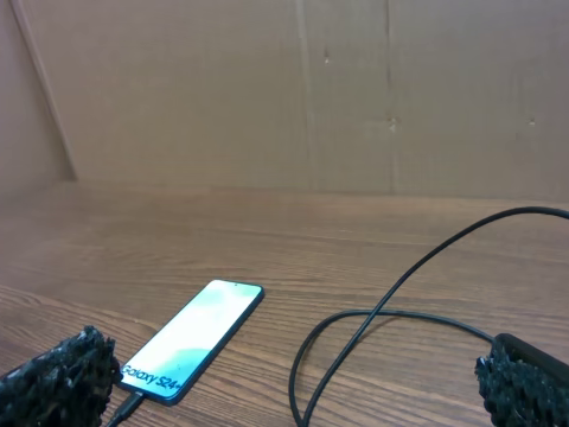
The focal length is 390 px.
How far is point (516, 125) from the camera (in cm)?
53.0
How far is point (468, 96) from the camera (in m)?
0.542
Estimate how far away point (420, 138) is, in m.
0.593
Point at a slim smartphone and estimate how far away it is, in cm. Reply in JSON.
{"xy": [168, 363], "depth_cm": 34.9}
